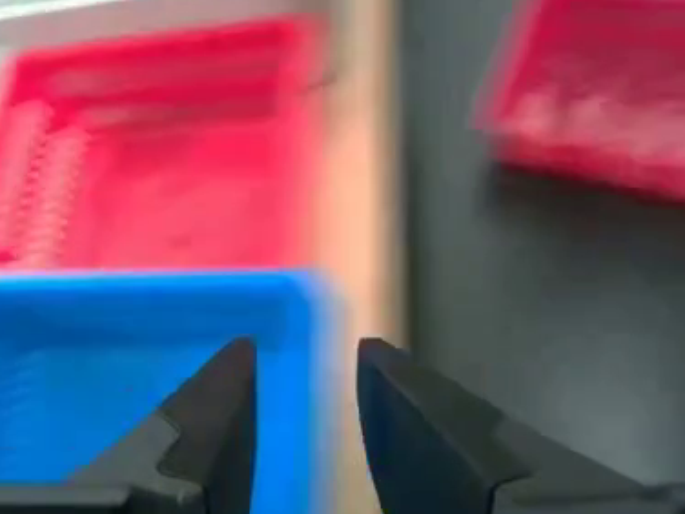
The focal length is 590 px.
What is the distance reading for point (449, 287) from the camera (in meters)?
0.384

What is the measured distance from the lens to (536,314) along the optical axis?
0.369m

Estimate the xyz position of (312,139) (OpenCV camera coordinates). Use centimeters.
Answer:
(-1.5, -5.4, 27.0)

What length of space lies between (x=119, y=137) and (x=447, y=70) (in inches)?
9.66

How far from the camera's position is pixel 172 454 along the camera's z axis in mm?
62

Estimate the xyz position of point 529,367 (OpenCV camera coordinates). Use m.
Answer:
(0.106, 0.064, 0.359)

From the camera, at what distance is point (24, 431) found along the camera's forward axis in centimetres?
23.3

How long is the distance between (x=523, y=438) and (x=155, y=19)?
0.207 metres

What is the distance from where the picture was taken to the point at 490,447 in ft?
0.225

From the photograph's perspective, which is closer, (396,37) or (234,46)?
(234,46)

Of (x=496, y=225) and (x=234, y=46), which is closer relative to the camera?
(x=234, y=46)

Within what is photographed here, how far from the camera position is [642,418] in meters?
0.340

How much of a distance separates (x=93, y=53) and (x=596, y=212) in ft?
0.990

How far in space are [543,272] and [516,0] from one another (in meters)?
0.207

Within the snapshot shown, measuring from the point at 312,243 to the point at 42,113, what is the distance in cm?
14.8

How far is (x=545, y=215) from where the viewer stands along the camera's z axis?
0.389 metres

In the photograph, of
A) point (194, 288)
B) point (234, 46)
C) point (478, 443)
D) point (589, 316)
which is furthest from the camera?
point (589, 316)

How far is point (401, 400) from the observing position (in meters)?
0.083

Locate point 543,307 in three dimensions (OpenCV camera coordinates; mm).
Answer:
(117, 30, 369)

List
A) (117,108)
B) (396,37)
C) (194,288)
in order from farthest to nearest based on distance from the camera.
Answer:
(396,37) > (117,108) > (194,288)

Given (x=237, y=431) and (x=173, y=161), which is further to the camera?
(x=173, y=161)

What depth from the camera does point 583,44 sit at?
42.3cm

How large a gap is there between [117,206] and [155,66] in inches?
3.24
